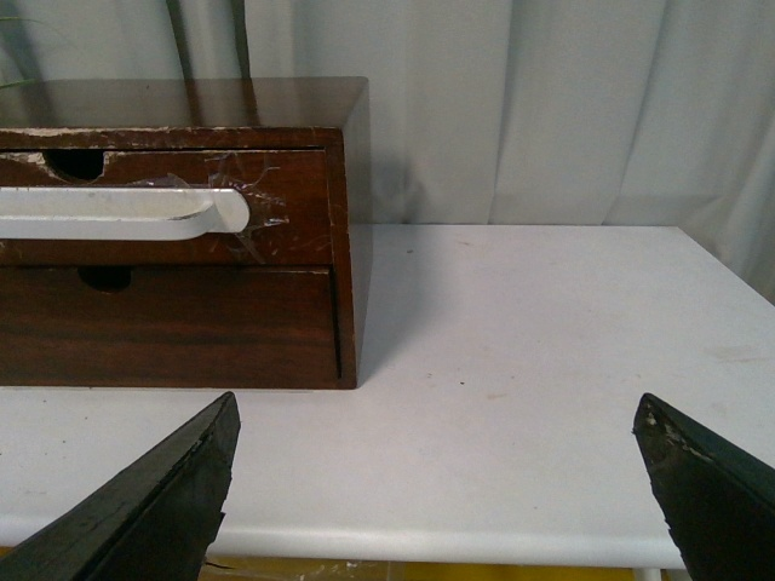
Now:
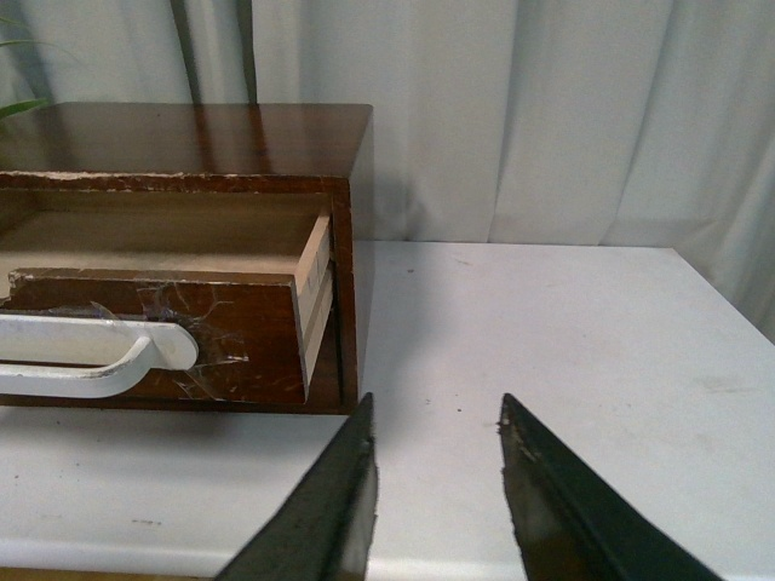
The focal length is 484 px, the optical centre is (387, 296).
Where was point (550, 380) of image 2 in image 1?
[556, 353]
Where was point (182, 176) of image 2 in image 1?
[167, 129]
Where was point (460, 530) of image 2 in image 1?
[465, 501]
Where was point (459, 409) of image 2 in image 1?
[462, 382]
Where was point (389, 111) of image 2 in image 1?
[385, 88]
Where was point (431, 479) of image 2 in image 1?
[434, 451]
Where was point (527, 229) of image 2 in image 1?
[528, 209]
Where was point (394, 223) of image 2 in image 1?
[392, 205]
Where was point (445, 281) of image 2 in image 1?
[445, 260]
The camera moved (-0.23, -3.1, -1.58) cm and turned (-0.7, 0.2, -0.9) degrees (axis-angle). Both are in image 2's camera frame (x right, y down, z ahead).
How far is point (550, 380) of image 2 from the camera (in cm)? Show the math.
Same point in image 1: (556, 353)
Lens distortion: small
With the camera's turn undone = (556, 353) rotated by (0.7, -0.2, 0.9) degrees = (553, 350)
Shift in y = 350 − 380 = -30 px
Pixels from centre = 350 − 296 = 54 px
Depth = (focal length × move down − pixels from centre × move ahead) / shift = (484 × (-3.1) − 54 × (-1.58)) / (-30) = (-1500.4 − (-85.32)) / (-30) = -1415.08 / (-30) = 47.2 cm
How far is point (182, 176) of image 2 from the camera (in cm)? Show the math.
Same point in image 1: (167, 129)
Lens distortion: small
With the camera's turn undone = (167, 129) rotated by (0.7, -0.2, 0.9) degrees = (167, 119)
Shift in y = 119 − 176 = -57 px
Pixels from centre = 119 − 296 = -177 px
Depth = (focal length × move down − pixels from centre × move ahead) / shift = (484 × (-3.1) − (-177) × (-1.58)) / (-57) = (-1500.4 − 279.66) / (-57) = -1780.06 / (-57) = 31.2 cm
